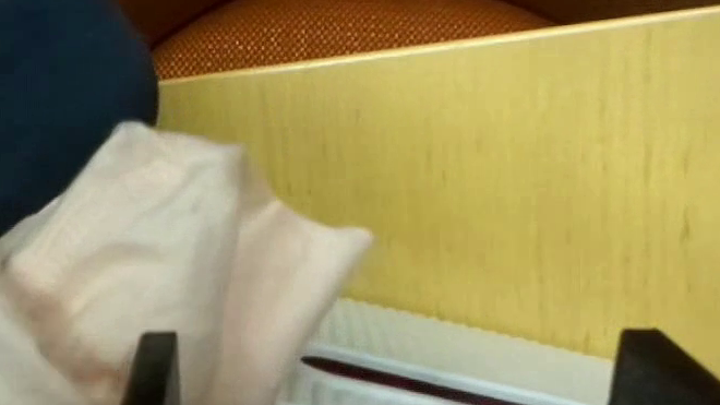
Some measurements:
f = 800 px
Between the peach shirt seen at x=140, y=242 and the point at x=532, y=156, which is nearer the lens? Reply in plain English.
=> The peach shirt seen at x=140, y=242 sits closer.
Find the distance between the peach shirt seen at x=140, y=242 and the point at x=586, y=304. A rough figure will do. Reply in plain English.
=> Around 22 centimeters.
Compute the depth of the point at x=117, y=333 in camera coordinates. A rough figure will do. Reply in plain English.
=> It's about 17 centimeters away.
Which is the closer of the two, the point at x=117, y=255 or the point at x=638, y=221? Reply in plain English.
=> The point at x=117, y=255 is closer to the camera.
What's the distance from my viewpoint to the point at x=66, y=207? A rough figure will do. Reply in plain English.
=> 18 centimeters or so.
